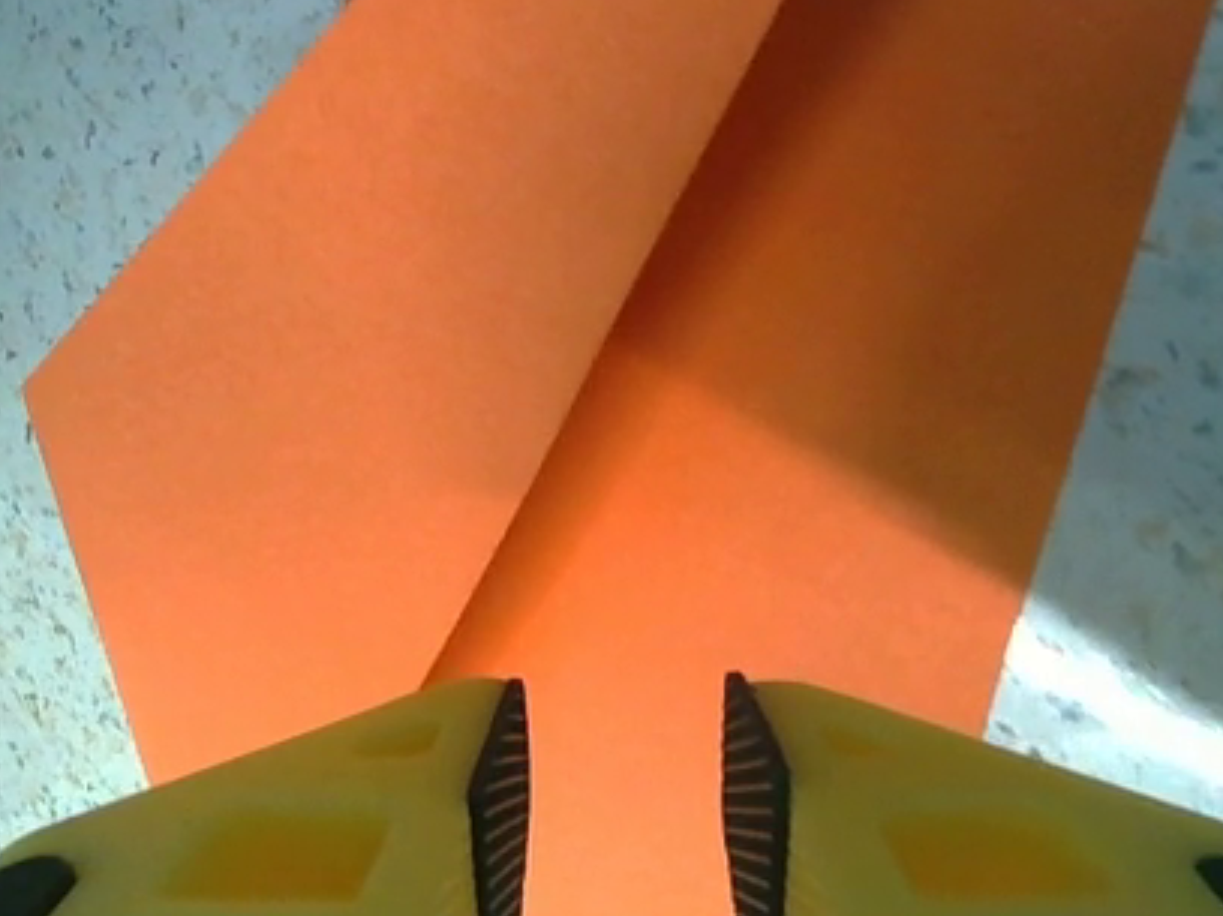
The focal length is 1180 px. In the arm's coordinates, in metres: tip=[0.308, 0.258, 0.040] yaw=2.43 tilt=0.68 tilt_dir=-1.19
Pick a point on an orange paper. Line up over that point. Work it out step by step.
Orange paper: at (298, 415)
Going straight down, the gripper lands at: (808, 599)
Offset right in the picture ≈ -0.037 m
Offset up in the picture ≈ 0.020 m
Picture right, in the arm's axes = (cos(yaw), sin(yaw)) = (cos(2.43), sin(2.43)) = (-0.757, 0.653)
Picture up, in the arm's axes = (-sin(yaw), cos(yaw)) = (-0.653, -0.757)
Move = offset right · picture right + offset up · picture up = -0.037 · (-0.757, 0.653) + 0.020 · (-0.653, -0.757) = (0.015, -0.039) m
Goal = tip + move = (0.308, 0.258) + (0.015, -0.039) = (0.323, 0.219) m
Distance to move = √(0.015² + (-0.039)²) = 0.042 m
Lined up before the move (within 0.02 m)? 0.042 ≥ 0.02, so no
